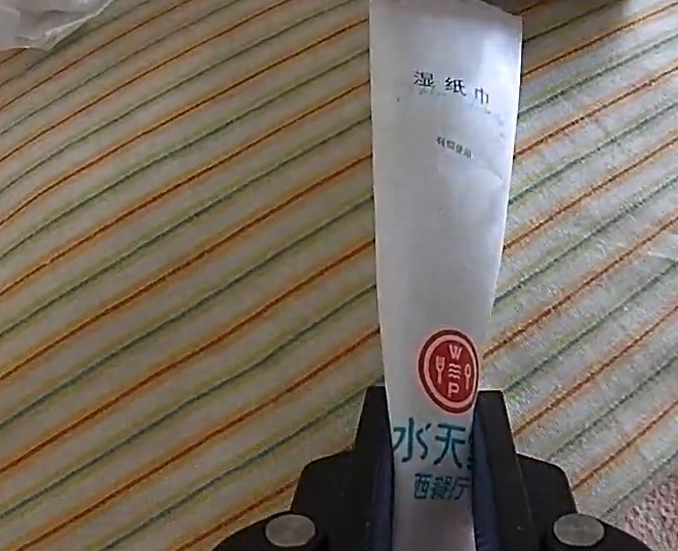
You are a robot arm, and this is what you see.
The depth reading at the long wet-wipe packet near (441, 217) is 0.12 m.
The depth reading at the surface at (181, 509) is 0.13 m.
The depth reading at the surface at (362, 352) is 0.14 m.
